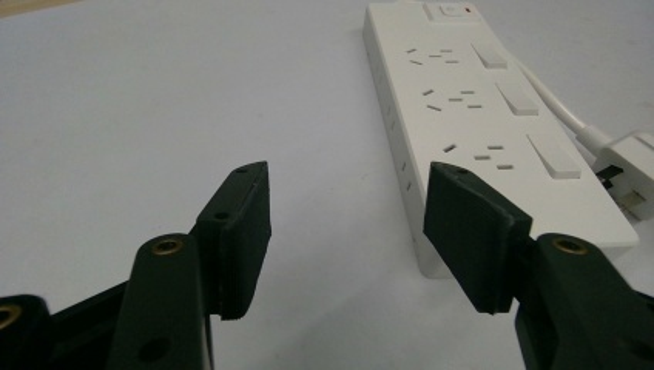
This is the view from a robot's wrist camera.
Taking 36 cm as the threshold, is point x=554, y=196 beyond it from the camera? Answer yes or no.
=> No
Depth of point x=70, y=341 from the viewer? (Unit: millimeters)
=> It's 63 mm away.
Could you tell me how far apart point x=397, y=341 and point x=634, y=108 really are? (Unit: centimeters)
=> I'd say 23.0 cm.
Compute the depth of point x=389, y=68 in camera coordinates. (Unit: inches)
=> Roughly 8.2 in from the viewpoint.
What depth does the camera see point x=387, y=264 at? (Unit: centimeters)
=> Approximately 15.6 cm.
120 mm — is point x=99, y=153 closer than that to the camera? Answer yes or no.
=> No
